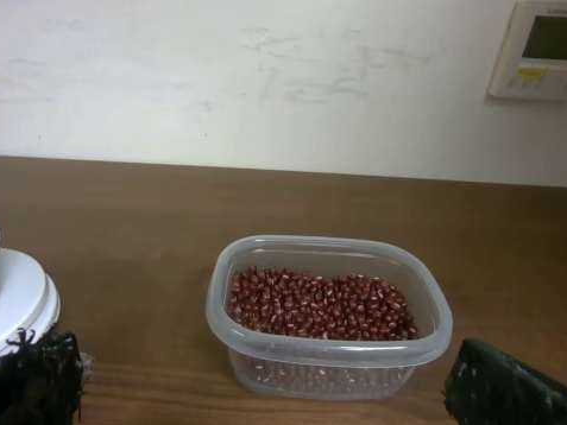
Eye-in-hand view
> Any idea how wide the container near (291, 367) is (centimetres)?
15.5
